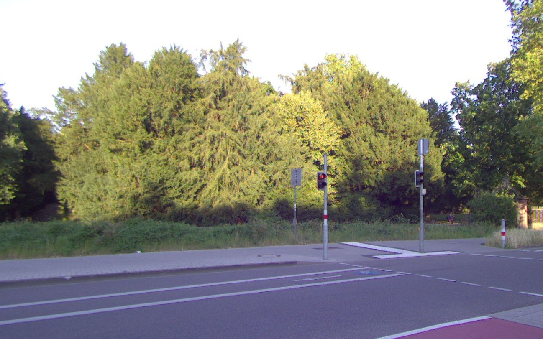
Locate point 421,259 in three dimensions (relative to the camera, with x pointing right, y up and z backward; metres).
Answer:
(4.65, -2.67, -12.25)

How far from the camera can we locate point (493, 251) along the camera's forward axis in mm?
14795

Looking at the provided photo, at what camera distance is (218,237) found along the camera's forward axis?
17741mm

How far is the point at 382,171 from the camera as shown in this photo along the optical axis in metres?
36.5

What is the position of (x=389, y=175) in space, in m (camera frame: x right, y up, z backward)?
(10.99, -0.55, -37.50)

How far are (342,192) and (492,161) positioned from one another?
63.0 feet

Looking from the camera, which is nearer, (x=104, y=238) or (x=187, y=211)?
(x=104, y=238)

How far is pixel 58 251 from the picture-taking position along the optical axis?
14313 mm

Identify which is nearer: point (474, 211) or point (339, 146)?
point (474, 211)

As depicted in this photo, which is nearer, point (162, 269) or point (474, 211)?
point (162, 269)

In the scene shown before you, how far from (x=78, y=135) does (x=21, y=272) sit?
3855 cm

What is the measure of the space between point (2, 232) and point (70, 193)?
27.3 metres

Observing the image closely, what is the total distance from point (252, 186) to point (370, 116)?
654 inches

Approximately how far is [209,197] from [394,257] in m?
27.3

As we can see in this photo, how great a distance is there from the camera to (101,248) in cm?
1490

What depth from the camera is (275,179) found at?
3451 cm

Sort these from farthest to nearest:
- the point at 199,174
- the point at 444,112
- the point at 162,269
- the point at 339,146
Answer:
1. the point at 444,112
2. the point at 339,146
3. the point at 199,174
4. the point at 162,269

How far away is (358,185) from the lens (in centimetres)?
3830

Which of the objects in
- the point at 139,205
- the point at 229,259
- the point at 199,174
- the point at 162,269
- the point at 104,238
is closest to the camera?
the point at 162,269

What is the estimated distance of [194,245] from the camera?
16.3 metres

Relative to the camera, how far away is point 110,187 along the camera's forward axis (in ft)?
103

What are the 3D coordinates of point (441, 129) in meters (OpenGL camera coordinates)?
(23.93, 5.39, -56.71)

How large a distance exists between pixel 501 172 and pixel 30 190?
60929 mm
